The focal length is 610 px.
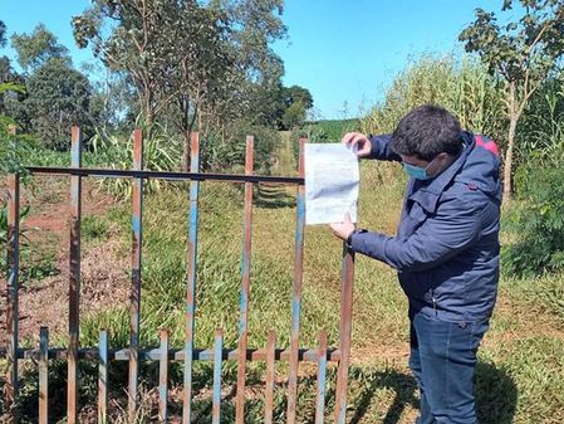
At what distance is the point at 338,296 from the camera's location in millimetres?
5862

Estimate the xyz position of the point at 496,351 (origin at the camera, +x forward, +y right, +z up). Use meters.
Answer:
(4.24, 1.51, -0.98)

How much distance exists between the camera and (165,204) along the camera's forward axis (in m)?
9.19

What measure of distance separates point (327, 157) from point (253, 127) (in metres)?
19.1

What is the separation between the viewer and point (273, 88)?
32.1m

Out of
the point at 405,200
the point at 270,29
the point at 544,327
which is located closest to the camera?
the point at 405,200

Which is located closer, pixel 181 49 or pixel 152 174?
pixel 152 174

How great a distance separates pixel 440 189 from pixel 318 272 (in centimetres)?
464

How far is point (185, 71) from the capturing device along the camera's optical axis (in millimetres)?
12392

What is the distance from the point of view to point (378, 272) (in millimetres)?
6588

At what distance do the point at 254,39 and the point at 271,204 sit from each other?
1592cm

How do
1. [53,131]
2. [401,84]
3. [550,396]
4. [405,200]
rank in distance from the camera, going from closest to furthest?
[405,200], [550,396], [401,84], [53,131]

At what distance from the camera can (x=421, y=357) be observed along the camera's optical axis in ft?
8.38

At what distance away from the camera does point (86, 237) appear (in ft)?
22.5

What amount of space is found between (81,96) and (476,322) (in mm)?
43173

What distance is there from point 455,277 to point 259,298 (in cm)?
296

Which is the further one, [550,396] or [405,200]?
[550,396]

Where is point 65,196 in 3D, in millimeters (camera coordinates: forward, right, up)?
(9269, -3215, 225)

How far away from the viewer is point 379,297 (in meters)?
5.64

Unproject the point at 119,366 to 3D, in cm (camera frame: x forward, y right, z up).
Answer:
(341, -89, -85)

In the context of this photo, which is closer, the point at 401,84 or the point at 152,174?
the point at 152,174

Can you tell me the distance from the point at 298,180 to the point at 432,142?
2.14 feet

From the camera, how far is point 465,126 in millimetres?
11850
